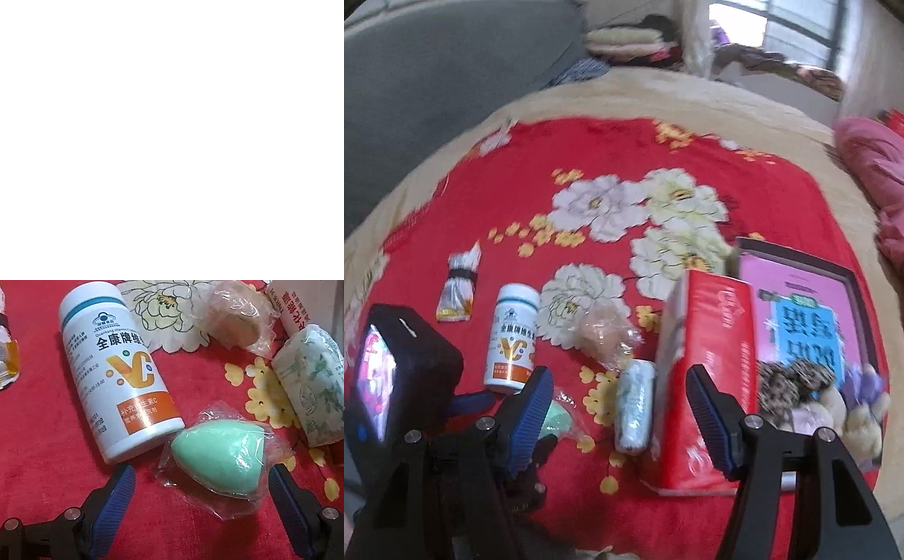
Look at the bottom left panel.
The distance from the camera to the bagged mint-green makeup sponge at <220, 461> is 0.110 m.
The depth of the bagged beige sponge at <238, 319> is 0.131 m.
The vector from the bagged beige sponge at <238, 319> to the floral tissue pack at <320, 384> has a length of 0.067 m.
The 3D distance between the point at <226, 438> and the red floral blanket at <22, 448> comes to 0.128 m.
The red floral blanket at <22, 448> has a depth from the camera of 0.128 m.
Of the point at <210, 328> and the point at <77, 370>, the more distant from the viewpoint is the point at <210, 328>.
